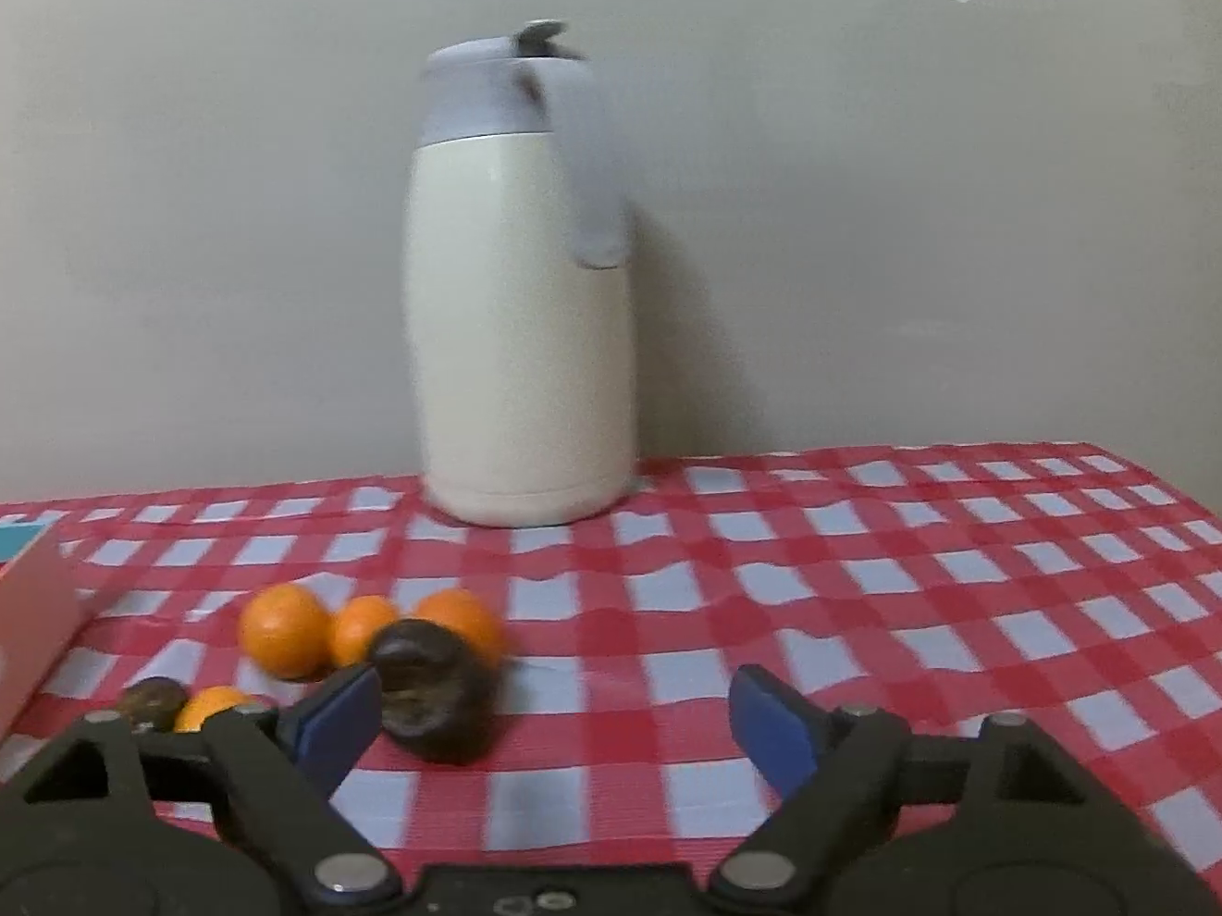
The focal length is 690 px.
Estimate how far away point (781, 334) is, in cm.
46.3
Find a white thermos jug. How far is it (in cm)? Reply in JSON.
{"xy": [515, 211], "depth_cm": 30.8}
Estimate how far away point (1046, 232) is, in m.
0.423
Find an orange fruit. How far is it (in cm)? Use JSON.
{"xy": [284, 620], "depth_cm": 25.0}
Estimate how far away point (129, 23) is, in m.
0.358
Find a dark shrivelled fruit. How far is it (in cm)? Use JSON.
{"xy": [438, 687], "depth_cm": 21.3}
